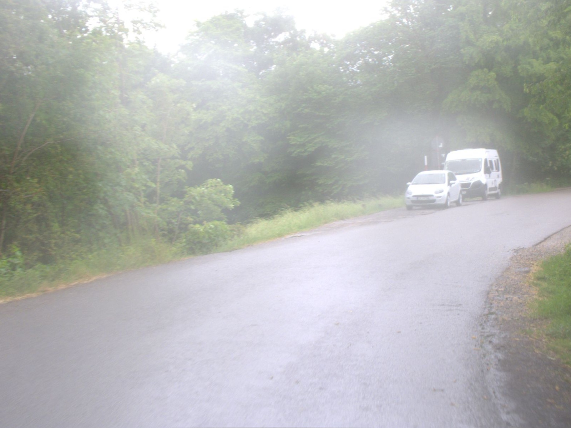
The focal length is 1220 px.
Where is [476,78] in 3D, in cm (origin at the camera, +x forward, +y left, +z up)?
(7528, -1171, 828)

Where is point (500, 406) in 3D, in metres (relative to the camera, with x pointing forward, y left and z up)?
(8.91, -1.56, -1.39)

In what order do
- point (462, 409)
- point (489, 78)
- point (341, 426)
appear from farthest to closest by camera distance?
point (489, 78) → point (462, 409) → point (341, 426)

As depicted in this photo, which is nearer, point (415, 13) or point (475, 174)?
point (475, 174)

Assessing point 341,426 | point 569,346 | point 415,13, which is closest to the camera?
point 341,426

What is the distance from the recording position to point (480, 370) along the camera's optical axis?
10.5 metres

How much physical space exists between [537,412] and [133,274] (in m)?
11.4

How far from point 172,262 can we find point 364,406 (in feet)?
46.0

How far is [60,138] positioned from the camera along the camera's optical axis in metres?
28.8

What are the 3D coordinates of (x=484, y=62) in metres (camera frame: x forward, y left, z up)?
(72.34, -11.72, 8.88)

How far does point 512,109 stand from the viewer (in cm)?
7342

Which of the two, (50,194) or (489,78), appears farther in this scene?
(489,78)

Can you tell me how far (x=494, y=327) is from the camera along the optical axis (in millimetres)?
13585

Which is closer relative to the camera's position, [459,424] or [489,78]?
[459,424]

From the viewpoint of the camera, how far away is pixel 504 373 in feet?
34.2

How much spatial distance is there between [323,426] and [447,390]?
6.17ft

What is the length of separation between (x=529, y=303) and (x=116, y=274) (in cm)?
664

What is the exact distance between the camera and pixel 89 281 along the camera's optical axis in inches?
706

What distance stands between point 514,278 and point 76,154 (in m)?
13.2

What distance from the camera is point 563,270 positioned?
19.8 meters

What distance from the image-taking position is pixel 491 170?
184ft

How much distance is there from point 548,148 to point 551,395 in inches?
2654

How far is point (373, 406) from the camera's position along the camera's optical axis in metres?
8.69
